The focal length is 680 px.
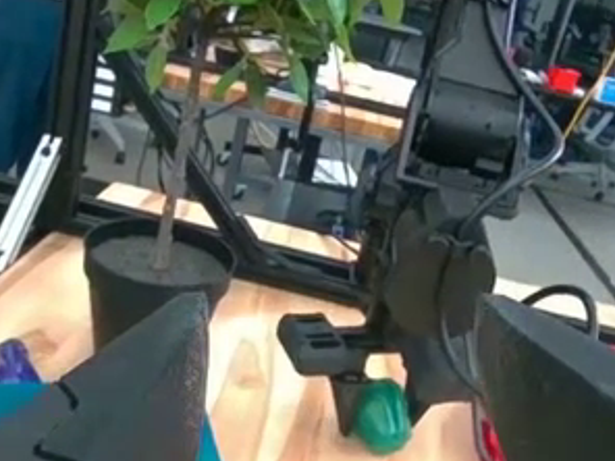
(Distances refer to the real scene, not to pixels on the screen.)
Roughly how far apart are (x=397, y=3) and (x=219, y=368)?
0.331 metres

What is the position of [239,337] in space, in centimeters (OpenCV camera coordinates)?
(-6.3, 9.8, 63.0)

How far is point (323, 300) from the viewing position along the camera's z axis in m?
0.733

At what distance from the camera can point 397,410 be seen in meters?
0.507

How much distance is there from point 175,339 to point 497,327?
47 mm

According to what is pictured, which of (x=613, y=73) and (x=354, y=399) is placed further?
(x=613, y=73)

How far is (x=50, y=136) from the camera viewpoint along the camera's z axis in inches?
27.30

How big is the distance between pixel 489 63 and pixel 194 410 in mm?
390

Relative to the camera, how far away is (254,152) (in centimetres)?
343.2

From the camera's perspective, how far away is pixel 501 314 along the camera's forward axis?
0.100 meters

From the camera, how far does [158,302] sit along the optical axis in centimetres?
48.8

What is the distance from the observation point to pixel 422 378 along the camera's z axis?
0.453 m

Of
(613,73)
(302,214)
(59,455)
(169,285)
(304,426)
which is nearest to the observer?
(59,455)

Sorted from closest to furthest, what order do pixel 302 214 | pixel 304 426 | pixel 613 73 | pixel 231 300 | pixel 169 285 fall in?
pixel 169 285
pixel 304 426
pixel 231 300
pixel 302 214
pixel 613 73

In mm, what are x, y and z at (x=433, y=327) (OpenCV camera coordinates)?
(76, 58, 415)

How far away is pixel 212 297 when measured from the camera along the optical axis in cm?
51.5

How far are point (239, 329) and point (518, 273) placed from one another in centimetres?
273.5

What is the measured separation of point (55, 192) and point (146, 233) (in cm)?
17.9

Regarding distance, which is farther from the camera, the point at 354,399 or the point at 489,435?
the point at 489,435

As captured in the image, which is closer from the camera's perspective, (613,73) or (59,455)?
(59,455)

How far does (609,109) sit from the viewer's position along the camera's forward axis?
13.733ft

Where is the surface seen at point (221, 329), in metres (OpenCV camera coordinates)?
(-0.081, 0.091, 0.634)

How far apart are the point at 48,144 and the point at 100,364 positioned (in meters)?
0.667
